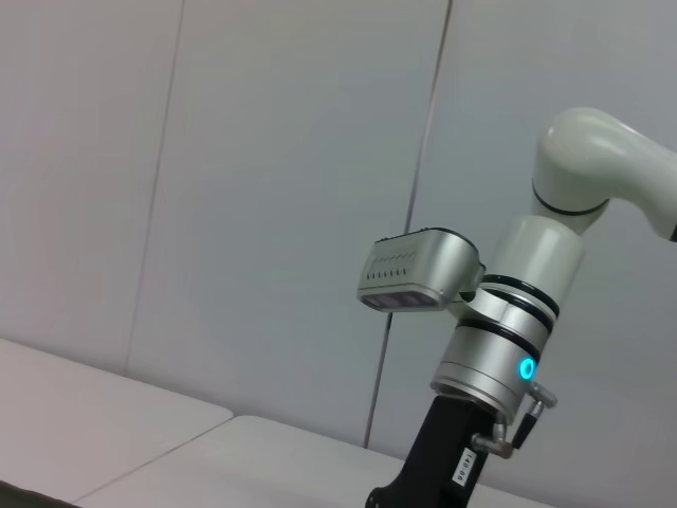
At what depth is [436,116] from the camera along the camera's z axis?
807 millimetres

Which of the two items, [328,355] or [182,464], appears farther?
[328,355]

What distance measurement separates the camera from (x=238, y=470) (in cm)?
70.9

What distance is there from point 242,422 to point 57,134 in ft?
1.68

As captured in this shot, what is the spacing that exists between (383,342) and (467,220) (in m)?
0.19

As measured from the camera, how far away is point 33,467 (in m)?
0.63

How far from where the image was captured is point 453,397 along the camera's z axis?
0.46m

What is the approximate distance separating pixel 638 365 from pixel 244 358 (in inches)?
19.63

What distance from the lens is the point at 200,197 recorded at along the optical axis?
2.986ft

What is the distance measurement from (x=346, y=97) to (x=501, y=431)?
0.52 meters

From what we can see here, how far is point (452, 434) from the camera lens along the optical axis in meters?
0.45

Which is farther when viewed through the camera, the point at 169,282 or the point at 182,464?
the point at 169,282

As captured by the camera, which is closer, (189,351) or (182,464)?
(182,464)

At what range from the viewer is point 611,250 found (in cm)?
75.5

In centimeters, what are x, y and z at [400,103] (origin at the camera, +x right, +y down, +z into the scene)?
(8.8, -19.7, 82.0)

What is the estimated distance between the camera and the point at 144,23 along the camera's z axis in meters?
0.92

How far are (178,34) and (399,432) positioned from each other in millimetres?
622

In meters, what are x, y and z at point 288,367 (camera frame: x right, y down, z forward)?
(-0.059, 0.150, 0.883)

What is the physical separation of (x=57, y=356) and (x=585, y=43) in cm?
85.3

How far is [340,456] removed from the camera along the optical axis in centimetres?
80.0

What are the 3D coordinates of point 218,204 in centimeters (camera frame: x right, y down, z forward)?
(-15.8, -7.5, 90.2)
